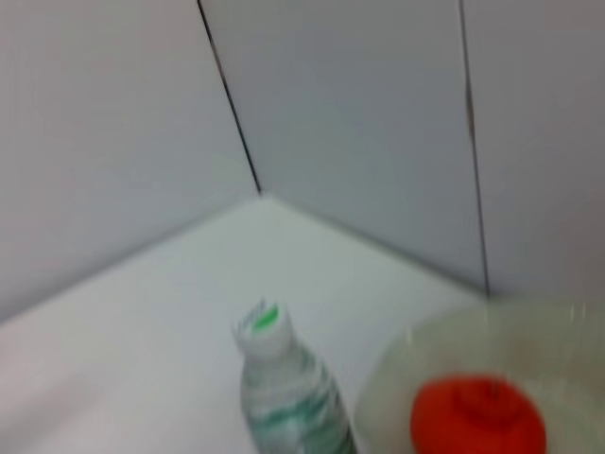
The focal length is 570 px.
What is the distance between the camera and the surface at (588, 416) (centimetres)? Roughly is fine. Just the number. 40
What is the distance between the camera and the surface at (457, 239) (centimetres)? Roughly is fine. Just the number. 54
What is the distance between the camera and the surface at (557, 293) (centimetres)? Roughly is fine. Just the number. 47
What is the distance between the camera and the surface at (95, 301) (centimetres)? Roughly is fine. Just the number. 69
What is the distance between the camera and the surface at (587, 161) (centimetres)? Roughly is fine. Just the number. 38
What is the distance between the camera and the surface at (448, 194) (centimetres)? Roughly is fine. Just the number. 51
